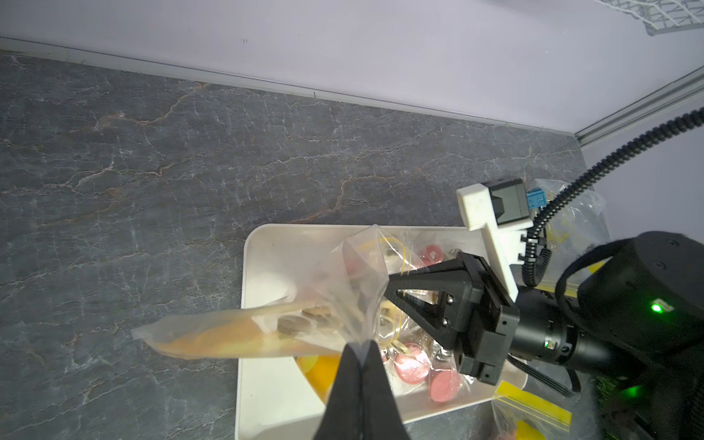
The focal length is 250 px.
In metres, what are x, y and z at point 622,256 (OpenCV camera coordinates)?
(0.153, 0.021, 0.141)

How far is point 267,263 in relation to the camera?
301mm

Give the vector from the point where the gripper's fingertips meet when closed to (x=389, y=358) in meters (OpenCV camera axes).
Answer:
(0.042, 0.111, 0.206)

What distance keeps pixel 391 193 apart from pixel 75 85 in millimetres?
417

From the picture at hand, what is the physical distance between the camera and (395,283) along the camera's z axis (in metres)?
0.222

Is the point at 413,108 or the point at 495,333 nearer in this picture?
the point at 495,333

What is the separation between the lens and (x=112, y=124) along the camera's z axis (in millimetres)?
295

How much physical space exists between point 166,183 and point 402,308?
30.1 cm

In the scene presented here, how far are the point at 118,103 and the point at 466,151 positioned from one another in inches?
20.81

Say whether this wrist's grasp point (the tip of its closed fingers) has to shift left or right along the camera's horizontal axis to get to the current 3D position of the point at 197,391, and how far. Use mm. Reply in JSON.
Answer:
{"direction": "left", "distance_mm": 163}

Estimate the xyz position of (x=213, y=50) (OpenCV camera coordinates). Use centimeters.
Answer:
(-19.2, -21.2, 33.7)

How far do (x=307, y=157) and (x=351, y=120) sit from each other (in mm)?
102

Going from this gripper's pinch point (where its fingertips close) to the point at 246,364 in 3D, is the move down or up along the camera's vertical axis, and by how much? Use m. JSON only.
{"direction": "down", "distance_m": 0.101}

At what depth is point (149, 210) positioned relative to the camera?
0.284 meters

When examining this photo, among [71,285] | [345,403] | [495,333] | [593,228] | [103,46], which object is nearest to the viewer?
[345,403]

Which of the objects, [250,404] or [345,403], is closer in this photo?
[345,403]

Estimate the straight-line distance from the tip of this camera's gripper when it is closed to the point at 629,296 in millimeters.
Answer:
163

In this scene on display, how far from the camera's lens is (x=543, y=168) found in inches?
20.73

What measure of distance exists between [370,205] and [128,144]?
31.2 centimetres

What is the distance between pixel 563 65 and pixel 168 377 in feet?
2.256

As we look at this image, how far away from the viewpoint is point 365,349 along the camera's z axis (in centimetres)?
8.6

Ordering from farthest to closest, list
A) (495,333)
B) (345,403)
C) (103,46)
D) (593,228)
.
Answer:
(593,228), (103,46), (495,333), (345,403)

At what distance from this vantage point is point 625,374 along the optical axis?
17.3 centimetres

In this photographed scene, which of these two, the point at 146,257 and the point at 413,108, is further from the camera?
the point at 413,108

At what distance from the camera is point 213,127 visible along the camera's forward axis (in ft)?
1.086

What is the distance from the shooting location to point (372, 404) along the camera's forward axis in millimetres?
64

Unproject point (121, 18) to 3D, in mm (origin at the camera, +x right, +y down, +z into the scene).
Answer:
(-277, -221, 293)
